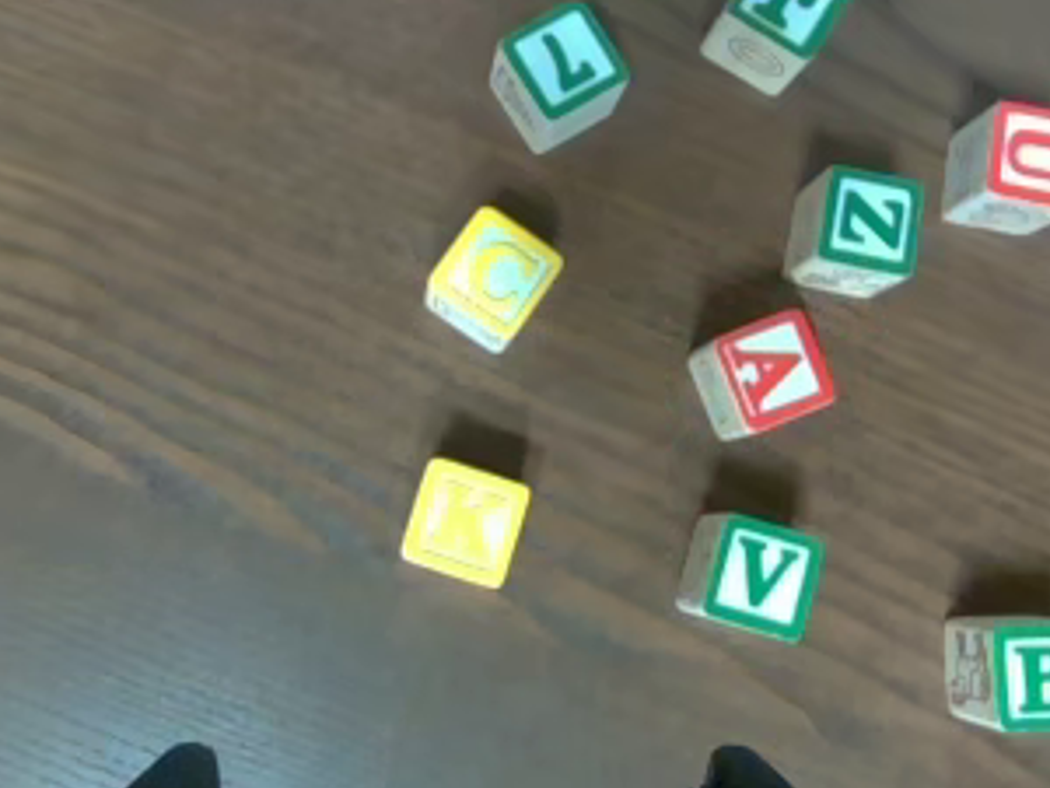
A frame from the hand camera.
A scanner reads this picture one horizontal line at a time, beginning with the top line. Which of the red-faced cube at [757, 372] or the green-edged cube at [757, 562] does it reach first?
the red-faced cube

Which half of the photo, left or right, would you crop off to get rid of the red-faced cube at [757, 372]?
right

